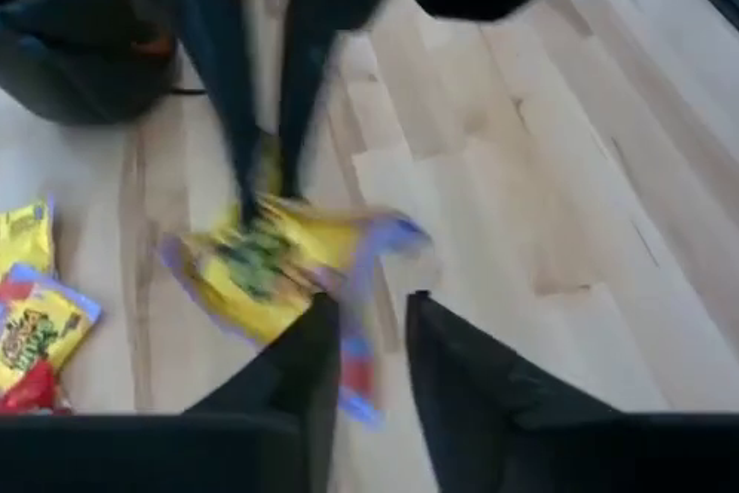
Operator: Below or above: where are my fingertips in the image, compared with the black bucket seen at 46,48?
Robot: In the image, the fingertips are below the black bucket seen at 46,48.
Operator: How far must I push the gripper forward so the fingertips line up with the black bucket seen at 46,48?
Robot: 25.1cm ahead.
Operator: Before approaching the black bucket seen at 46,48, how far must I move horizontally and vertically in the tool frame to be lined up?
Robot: The gripper should go 20.5cm to the left and 6.1cm up.
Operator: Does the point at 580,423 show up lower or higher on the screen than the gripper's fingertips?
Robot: In the picture, the point at 580,423 appears lower than the gripper's fingertips.
